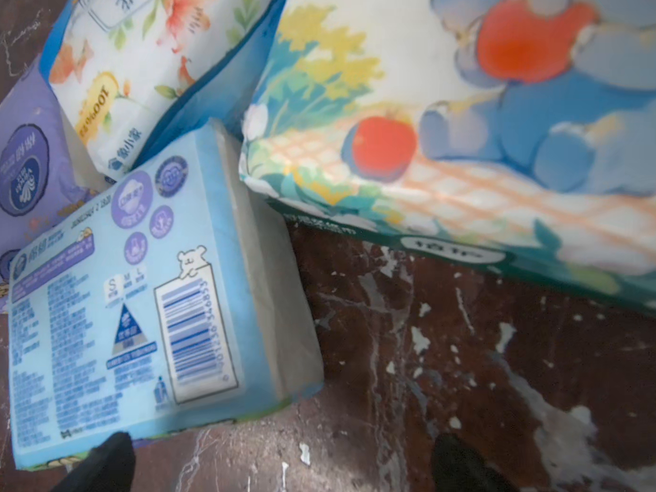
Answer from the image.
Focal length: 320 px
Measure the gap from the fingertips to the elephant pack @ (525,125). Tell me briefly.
Distance from the fingertips to the elephant pack @ (525,125): 9.8 cm.
